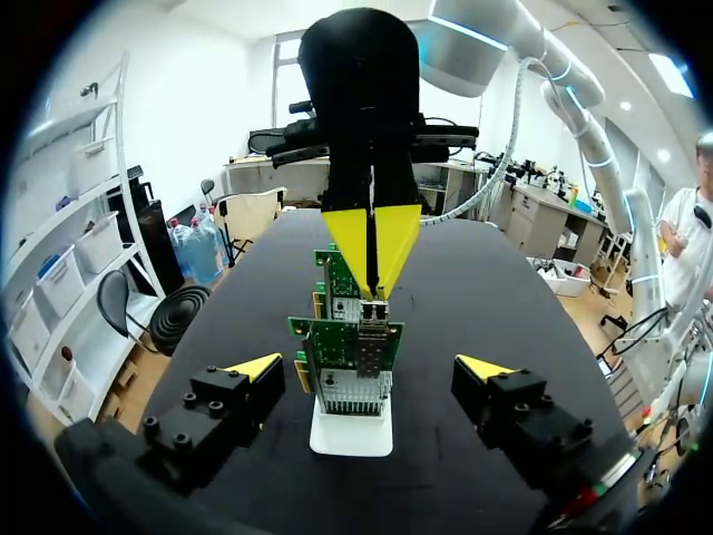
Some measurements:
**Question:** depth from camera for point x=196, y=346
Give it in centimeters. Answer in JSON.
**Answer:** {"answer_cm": 25.5}

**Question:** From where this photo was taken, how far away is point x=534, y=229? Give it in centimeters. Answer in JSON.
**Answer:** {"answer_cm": 155.5}

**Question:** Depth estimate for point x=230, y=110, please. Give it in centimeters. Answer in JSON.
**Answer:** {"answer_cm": 200.1}

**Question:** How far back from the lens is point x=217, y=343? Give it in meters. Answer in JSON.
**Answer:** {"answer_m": 0.266}

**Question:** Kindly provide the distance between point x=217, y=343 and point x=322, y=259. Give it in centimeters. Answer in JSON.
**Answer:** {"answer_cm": 21.5}

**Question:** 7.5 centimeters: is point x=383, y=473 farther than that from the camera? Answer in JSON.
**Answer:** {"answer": true}

